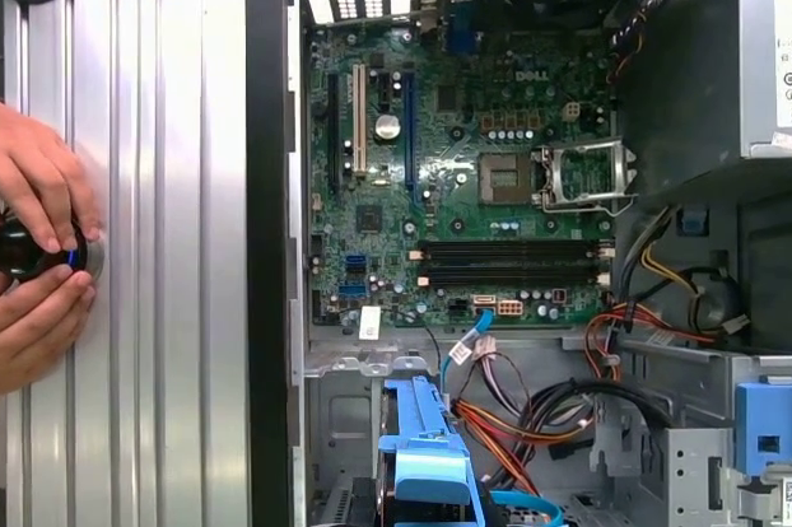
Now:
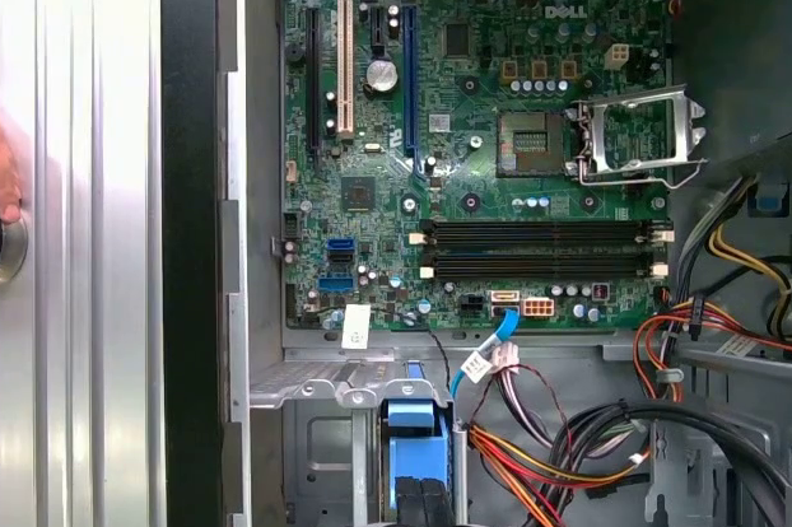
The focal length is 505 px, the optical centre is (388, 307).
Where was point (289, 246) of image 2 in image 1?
[316, 260]
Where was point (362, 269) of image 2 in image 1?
[372, 278]
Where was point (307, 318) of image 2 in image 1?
[330, 317]
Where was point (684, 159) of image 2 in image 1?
[621, 193]
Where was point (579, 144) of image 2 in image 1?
[543, 180]
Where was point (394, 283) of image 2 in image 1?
[397, 289]
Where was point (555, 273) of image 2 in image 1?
[524, 281]
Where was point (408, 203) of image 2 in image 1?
[408, 226]
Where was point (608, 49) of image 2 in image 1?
[564, 105]
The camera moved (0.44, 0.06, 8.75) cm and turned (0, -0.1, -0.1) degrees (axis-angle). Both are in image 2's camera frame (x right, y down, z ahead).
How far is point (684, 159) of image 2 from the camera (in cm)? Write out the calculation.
Same point in image 1: (621, 193)
Lens distortion: small
Corrected for the turn = (621, 193) rotated by (0, 0.1, 0.1) degrees = (622, 193)
Shift in x = 622 − 684 = -62 px
Pixels from centre = 622 − 388 = 234 px
Depth = (focal length × move right − pixels from centre × move ahead) ÷ shift = (505 × 0.44 − 234 × 8.75) ÷ (-62) = (222.2 − 2047.5) ÷ (-62) = -1825.3 ÷ (-62) = 29.4 cm
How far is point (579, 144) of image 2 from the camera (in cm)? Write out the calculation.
Same point in image 1: (543, 180)
Lens distortion: small
Corrected for the turn = (543, 180) rotated by (0, 0.1, 0.1) degrees = (544, 180)
Shift in y = 180 − 144 = 36 px
Pixels from centre = 180 − 307 = -127 px
Depth = (focal length × move down − pixels from centre × move ahead) ÷ shift = (505 × 0.06 − (-127) × 8.75) ÷ 36 = (30.3 − (-1111.25)) ÷ 36 = 1141.55 ÷ 36 = 31.7 cm
